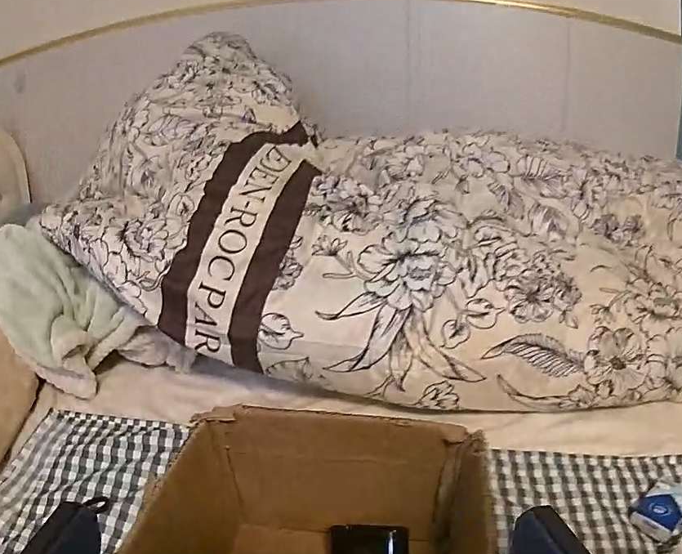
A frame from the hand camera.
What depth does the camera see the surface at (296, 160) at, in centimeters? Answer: 71.7
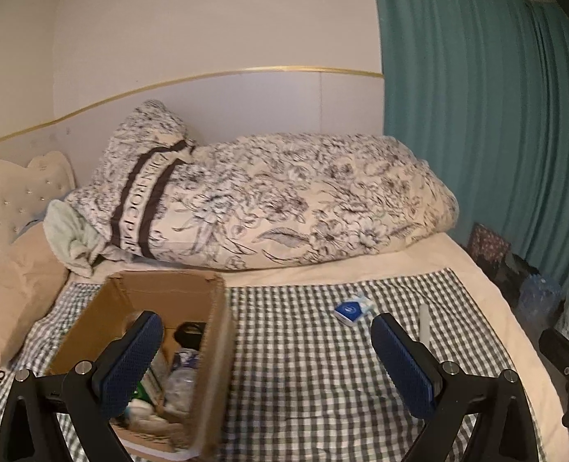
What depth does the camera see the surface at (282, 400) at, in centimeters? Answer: 33.0
